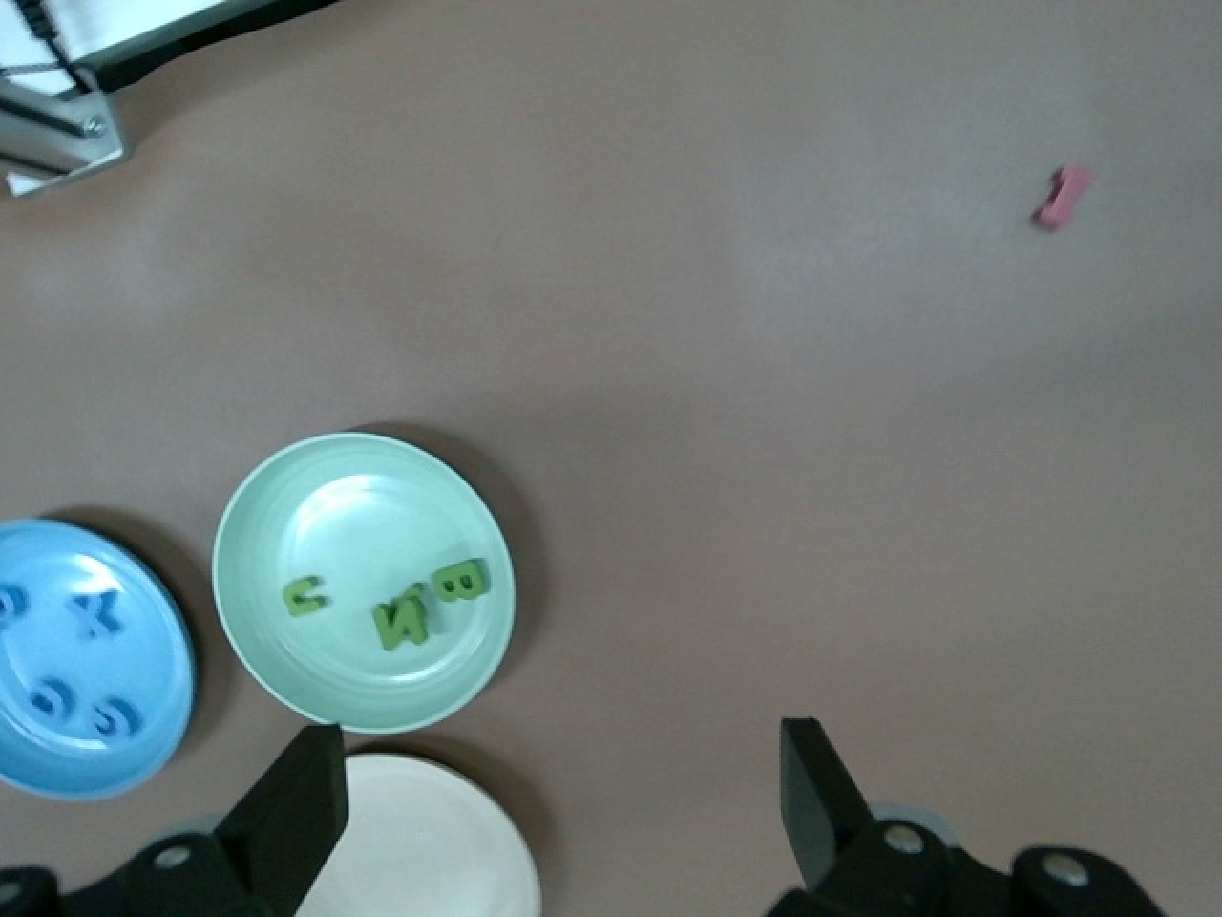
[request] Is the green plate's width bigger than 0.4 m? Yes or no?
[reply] no
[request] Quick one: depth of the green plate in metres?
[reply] about 0.481 m
